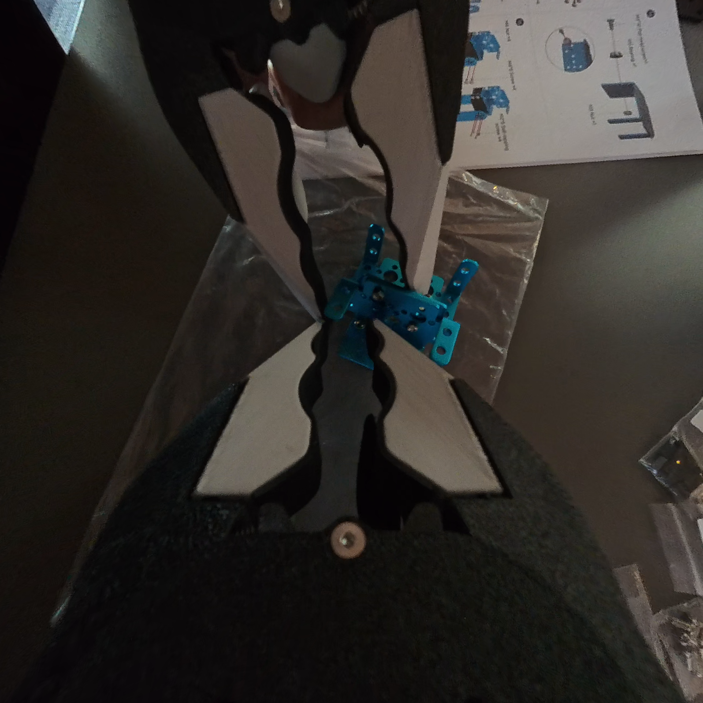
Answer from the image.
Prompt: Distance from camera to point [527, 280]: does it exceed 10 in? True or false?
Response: False.

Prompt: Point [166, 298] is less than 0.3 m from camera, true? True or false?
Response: True.

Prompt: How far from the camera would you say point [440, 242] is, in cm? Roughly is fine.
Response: About 17 cm.

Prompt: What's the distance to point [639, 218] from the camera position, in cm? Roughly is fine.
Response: About 18 cm.

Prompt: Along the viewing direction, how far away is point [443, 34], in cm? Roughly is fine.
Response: About 9 cm.

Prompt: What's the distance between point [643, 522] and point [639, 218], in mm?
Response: About 175 mm.

